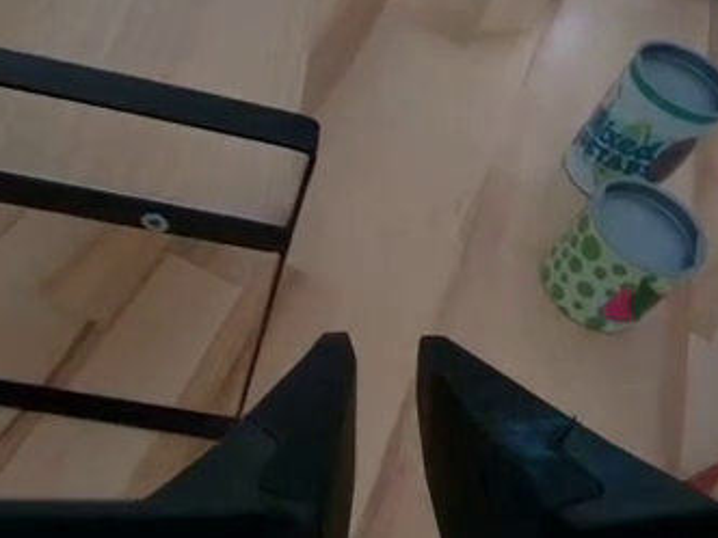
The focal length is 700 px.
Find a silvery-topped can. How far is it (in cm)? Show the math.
Pixel: (667, 102)
Edges: (609, 90), (682, 161)
Apparent size = √((682 - 609)² + (161 - 90)²) = 102 px
True size ≈ 6.0 cm
Depth = focal length × true size / apparent size = 700 × 6.0 / 102 = 41.2 cm
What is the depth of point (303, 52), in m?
0.23
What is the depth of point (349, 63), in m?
0.48
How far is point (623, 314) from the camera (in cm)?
37.0
